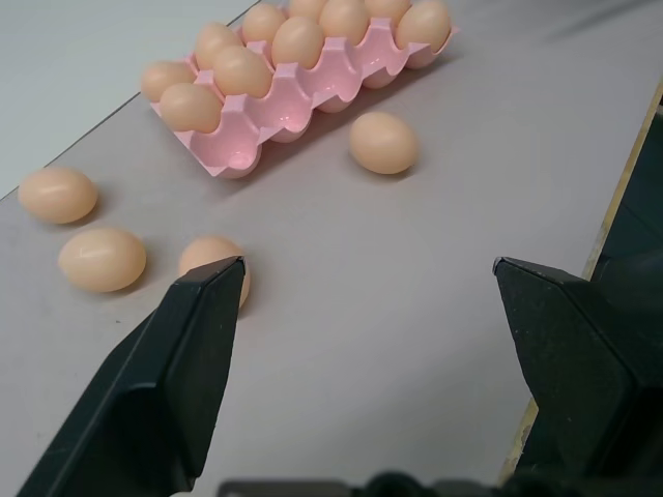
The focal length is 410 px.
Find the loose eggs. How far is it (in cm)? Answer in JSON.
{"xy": [102, 259], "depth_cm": 23.0}
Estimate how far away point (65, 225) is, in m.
0.29
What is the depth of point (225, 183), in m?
0.29
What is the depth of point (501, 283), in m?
0.10
